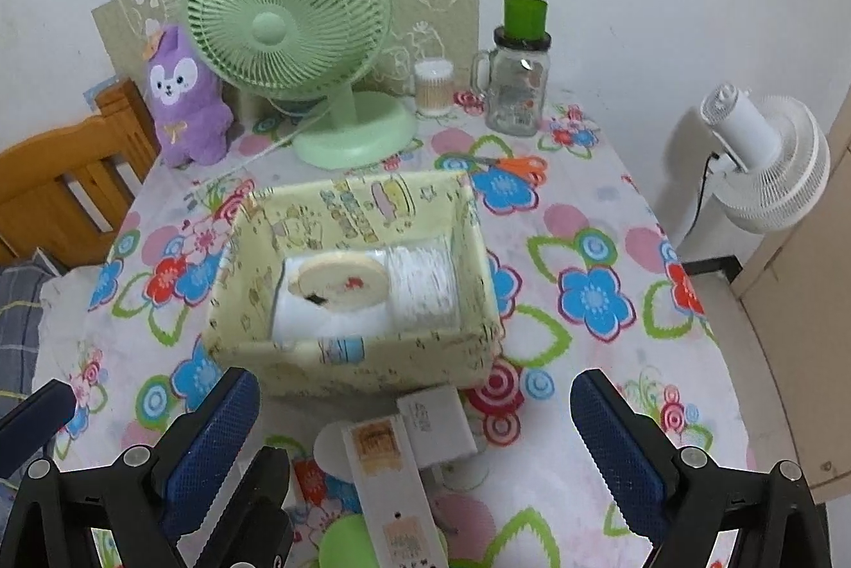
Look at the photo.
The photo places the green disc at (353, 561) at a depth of 21.9 centimeters.
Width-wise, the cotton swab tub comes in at 5.4 centimeters.
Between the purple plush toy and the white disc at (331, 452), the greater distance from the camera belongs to the purple plush toy.
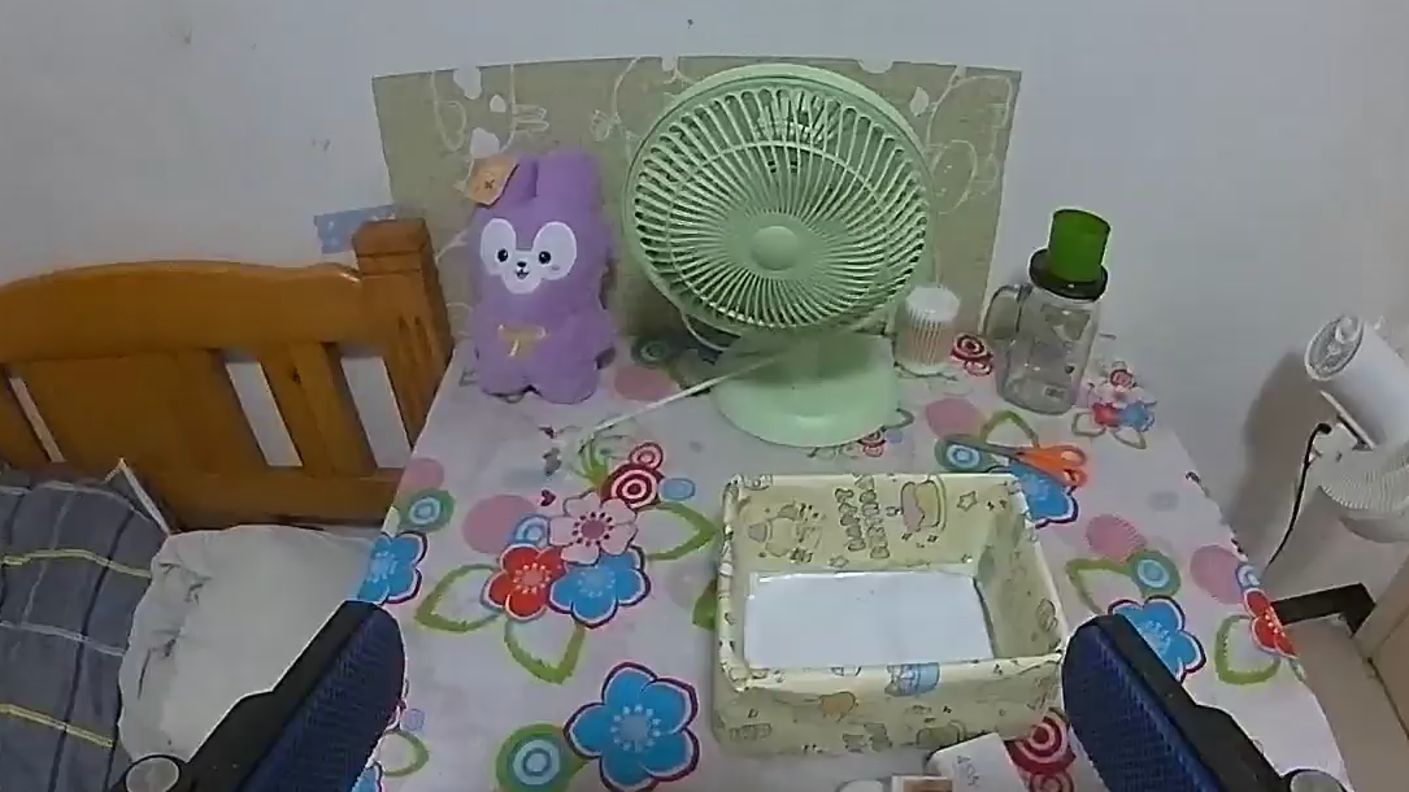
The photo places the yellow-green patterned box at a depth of 39.8 centimeters.
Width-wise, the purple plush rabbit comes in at 12.3 centimeters.
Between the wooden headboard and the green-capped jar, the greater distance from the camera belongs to the wooden headboard.
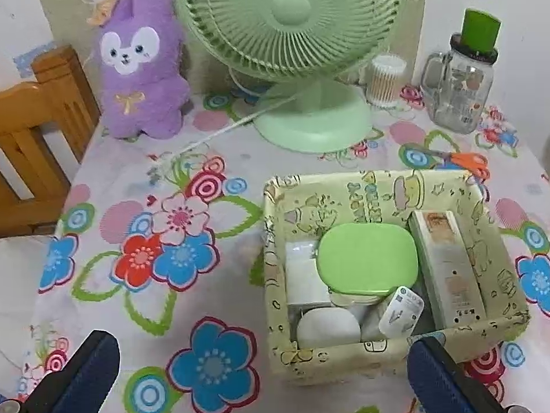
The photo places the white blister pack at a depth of 25.6 centimeters.
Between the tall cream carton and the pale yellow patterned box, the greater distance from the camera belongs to the tall cream carton.
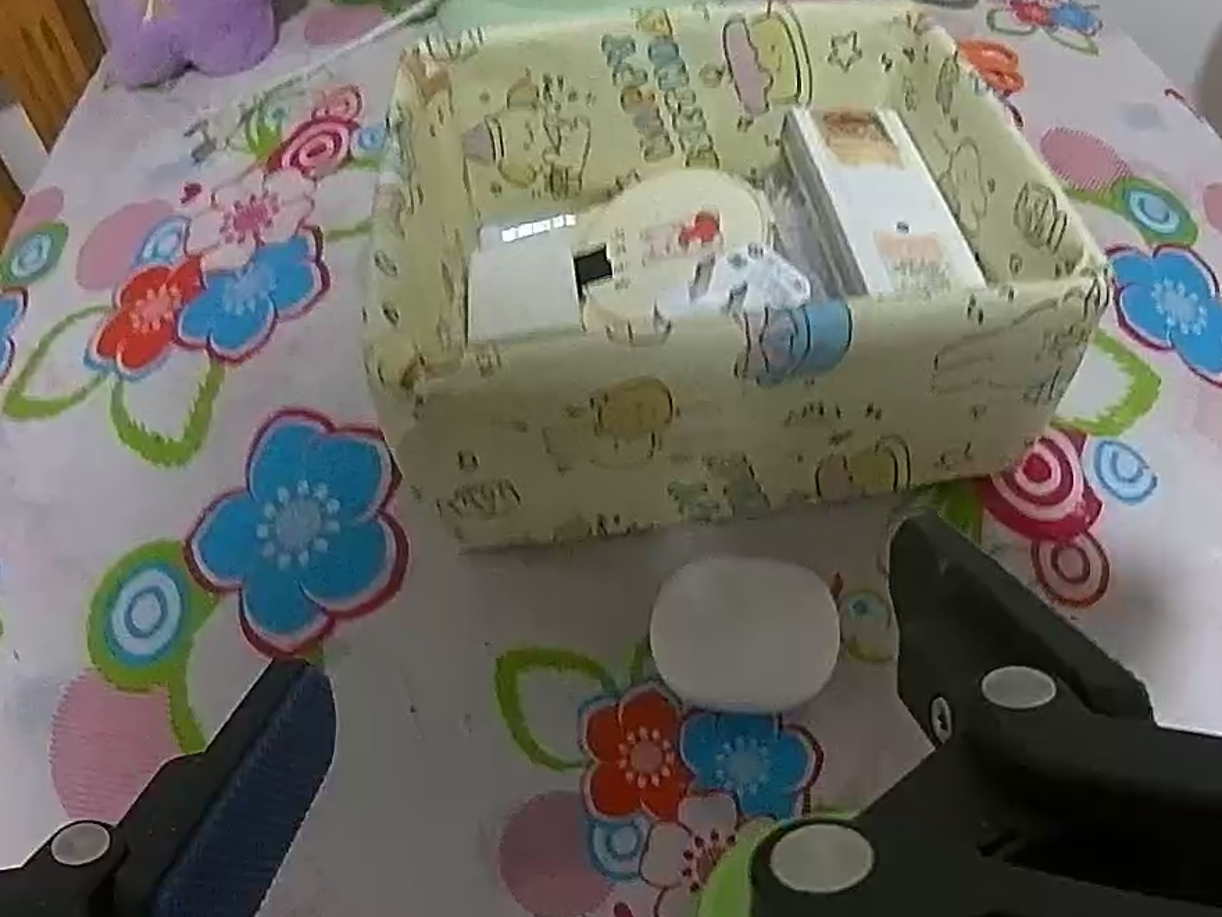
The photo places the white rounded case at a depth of 23.7 centimeters.
